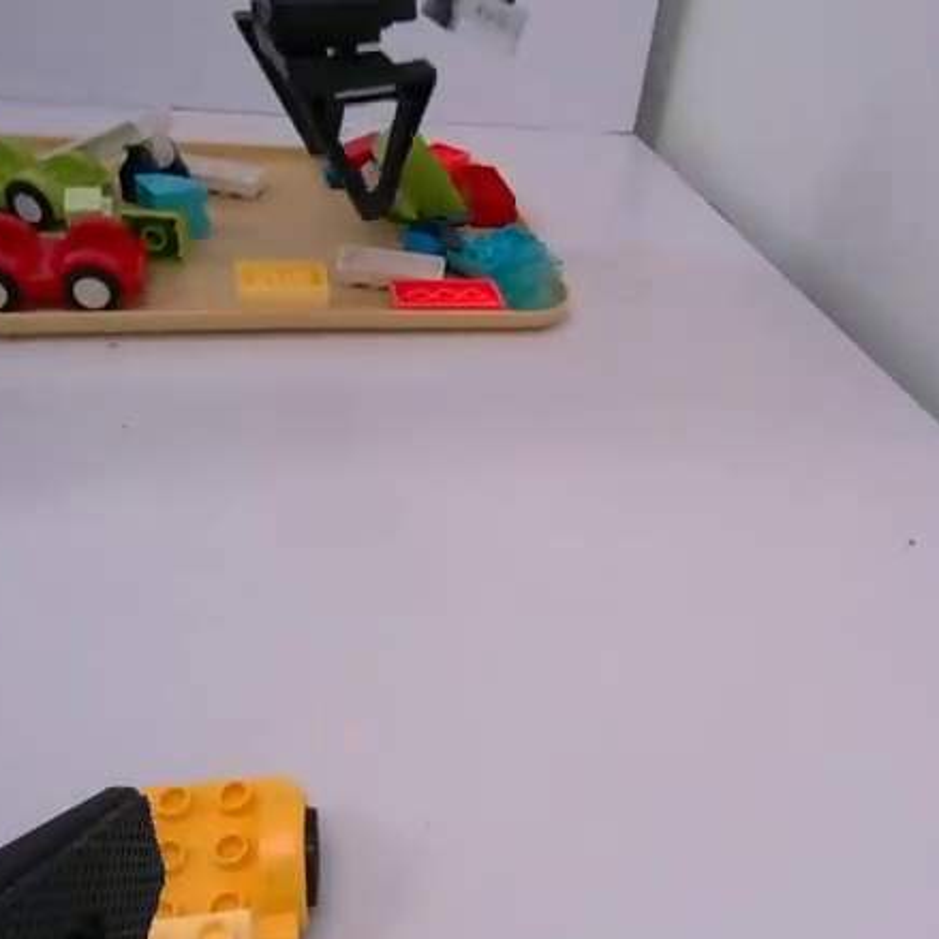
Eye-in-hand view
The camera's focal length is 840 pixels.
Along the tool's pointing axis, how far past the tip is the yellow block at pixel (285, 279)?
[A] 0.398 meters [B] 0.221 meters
[A] 0.398 meters
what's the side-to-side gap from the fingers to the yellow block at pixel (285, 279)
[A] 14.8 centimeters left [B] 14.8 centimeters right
[A] 14.8 centimeters left
